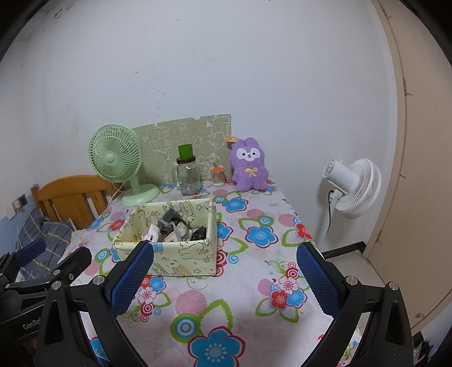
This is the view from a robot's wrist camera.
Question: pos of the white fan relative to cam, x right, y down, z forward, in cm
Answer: (56.8, -4.6, 58.9)

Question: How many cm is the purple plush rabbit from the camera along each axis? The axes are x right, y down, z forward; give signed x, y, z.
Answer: (9.4, -6.7, 62.6)

